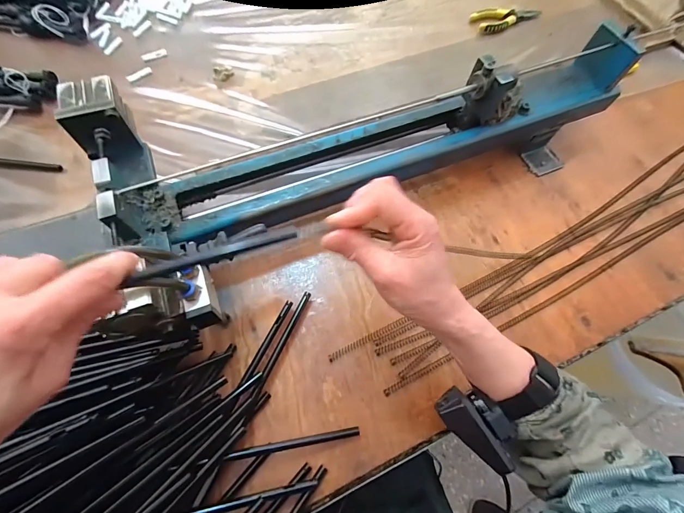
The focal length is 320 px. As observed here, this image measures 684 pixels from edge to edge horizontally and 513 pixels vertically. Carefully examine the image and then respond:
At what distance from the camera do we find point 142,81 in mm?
550

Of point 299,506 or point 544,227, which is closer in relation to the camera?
point 299,506

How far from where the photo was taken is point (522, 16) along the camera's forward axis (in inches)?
26.18

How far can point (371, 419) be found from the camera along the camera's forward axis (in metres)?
0.360

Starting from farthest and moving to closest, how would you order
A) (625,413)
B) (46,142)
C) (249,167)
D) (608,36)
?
(625,413), (46,142), (608,36), (249,167)

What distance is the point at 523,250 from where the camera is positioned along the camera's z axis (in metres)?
0.461

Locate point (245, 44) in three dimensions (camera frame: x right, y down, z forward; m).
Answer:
(-0.180, -0.397, 0.603)

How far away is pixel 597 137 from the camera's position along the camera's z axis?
0.556m

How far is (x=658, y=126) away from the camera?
580mm

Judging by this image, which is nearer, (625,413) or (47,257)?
(47,257)

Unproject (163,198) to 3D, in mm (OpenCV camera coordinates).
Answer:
(-200, -65, 361)

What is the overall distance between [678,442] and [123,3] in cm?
188.4

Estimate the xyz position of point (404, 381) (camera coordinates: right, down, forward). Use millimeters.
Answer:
(73, 147, 379)

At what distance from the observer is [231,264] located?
42.8cm

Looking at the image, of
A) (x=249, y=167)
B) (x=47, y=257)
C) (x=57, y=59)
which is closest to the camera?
(x=47, y=257)

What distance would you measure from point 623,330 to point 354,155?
0.443 meters

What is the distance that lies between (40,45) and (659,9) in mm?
1764

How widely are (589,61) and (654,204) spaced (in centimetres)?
23.8

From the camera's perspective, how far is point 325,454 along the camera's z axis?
347 millimetres

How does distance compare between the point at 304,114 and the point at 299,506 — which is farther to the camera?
the point at 304,114

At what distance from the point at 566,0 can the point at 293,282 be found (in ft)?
3.043

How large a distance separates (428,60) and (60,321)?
0.698m

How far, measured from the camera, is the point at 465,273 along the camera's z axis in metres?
0.438
